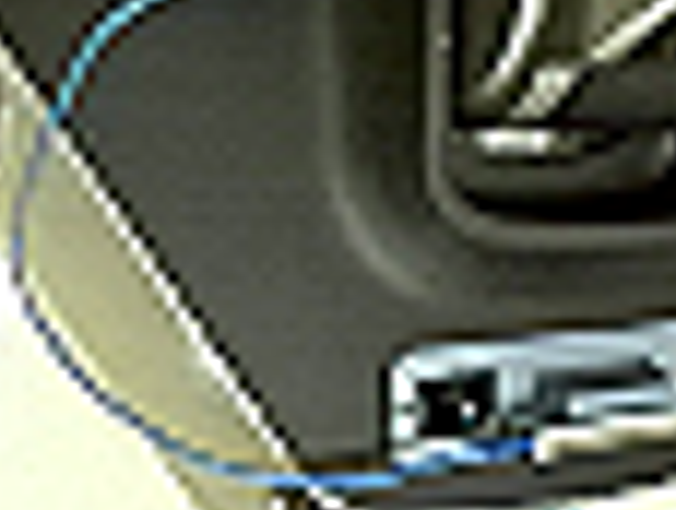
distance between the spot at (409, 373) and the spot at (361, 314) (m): 0.04
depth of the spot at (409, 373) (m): 0.48
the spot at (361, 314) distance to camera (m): 0.47
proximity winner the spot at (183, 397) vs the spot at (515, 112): spot at (515, 112)
